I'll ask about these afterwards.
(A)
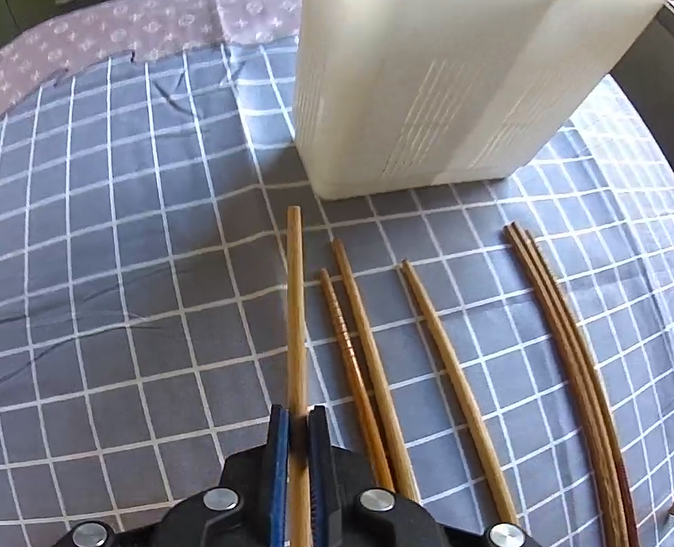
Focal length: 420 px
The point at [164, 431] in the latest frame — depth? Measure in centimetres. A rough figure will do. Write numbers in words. Fifteen centimetres
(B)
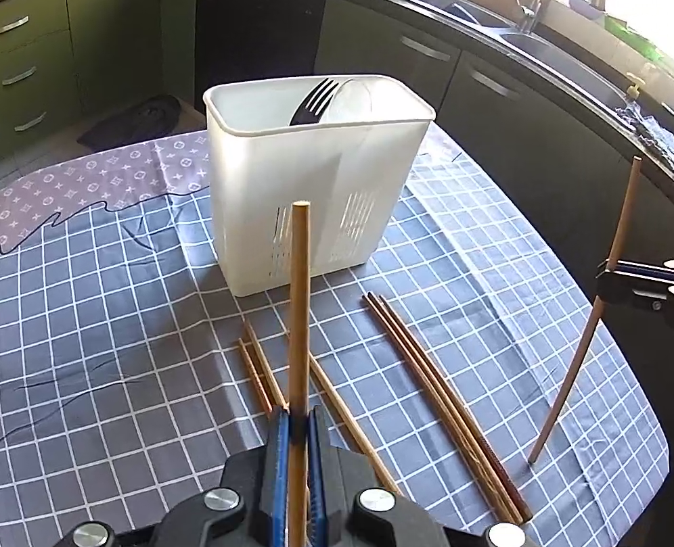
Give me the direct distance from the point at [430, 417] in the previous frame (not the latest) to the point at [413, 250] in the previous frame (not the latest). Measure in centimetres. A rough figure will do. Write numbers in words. Eight centimetres
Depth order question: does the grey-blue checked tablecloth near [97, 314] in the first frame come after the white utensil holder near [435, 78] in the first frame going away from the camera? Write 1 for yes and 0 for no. 1
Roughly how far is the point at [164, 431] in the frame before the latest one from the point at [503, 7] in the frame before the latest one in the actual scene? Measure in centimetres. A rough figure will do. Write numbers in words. Twenty centimetres
